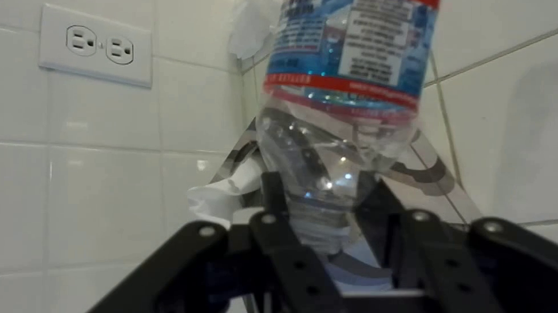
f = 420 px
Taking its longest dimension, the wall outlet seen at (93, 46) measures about 4.3 in.
